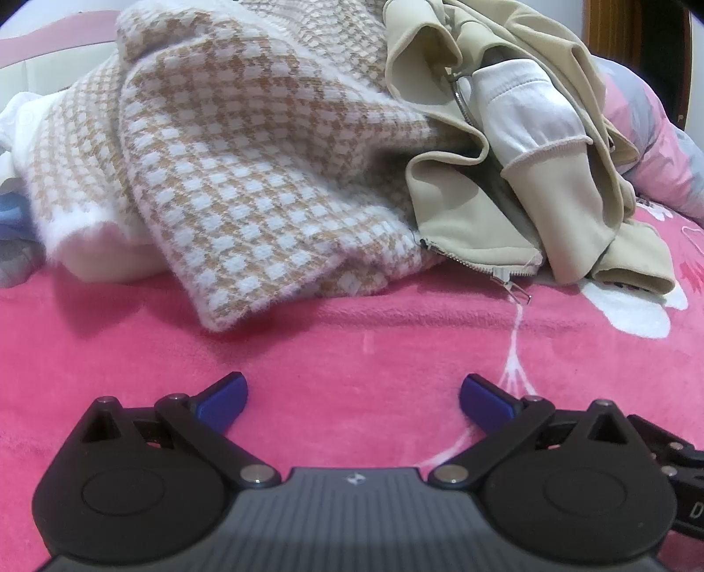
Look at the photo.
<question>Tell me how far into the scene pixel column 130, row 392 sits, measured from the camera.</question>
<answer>0.121 m</answer>
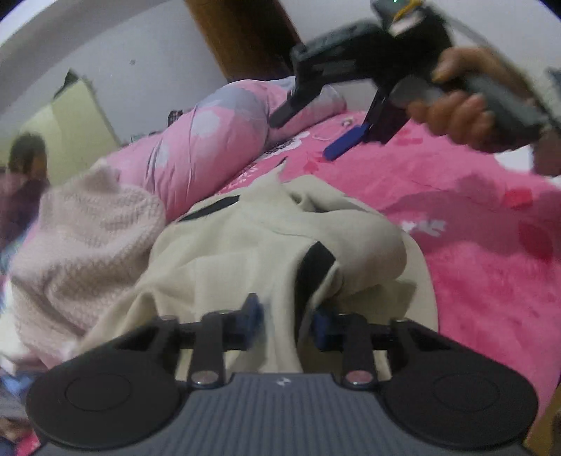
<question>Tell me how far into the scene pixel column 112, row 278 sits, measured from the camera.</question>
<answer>0.333 m</answer>
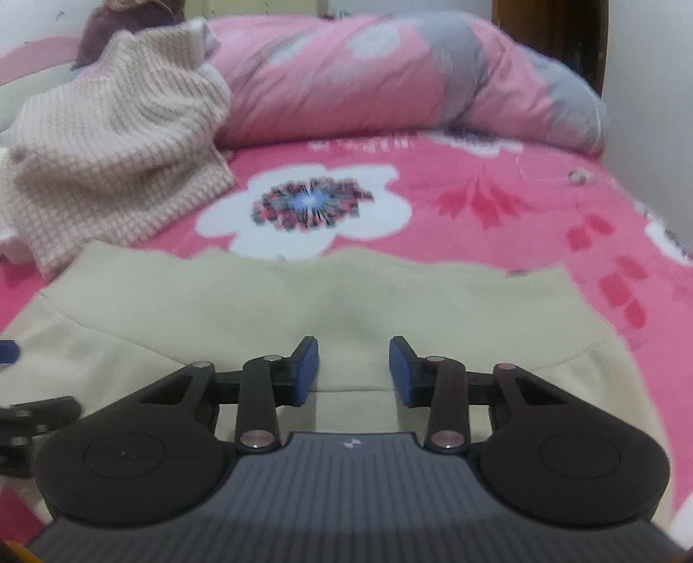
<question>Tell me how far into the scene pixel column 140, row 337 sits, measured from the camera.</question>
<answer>0.167 m</answer>
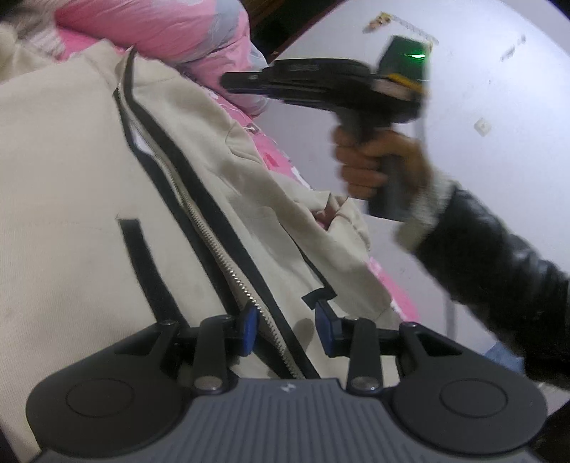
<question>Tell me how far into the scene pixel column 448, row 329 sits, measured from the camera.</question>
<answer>1.157 m</answer>
